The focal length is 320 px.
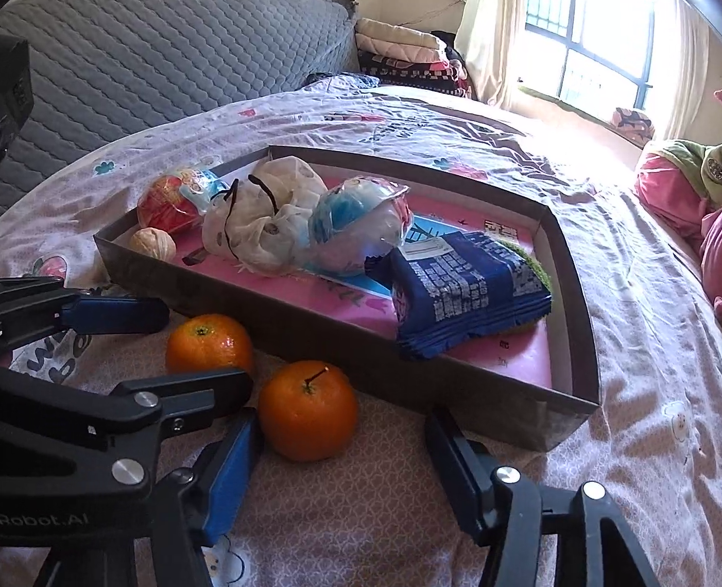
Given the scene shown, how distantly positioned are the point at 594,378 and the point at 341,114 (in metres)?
0.609

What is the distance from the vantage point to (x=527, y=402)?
97mm

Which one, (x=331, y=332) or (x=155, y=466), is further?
(x=331, y=332)

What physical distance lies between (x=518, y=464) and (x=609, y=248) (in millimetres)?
300

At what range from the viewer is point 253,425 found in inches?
3.79

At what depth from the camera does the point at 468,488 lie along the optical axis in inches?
2.68

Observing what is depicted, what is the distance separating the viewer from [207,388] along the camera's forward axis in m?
0.094

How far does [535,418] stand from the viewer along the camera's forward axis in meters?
0.100

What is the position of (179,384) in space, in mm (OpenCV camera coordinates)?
(-57, 27, 85)

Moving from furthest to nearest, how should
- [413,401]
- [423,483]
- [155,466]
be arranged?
[413,401] > [423,483] > [155,466]

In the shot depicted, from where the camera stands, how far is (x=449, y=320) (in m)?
0.105

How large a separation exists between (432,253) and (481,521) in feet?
0.335

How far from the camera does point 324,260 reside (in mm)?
158

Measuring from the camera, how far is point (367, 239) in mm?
153

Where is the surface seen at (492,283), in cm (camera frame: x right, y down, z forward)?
(4.7, -0.4, 10.7)

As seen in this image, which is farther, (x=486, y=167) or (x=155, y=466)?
(x=486, y=167)

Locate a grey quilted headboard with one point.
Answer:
[169, 48]

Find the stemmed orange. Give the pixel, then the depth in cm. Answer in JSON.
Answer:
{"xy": [309, 409], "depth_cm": 9.5}

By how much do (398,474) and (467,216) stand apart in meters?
0.228

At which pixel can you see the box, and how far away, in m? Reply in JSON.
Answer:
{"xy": [452, 403], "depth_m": 0.112}
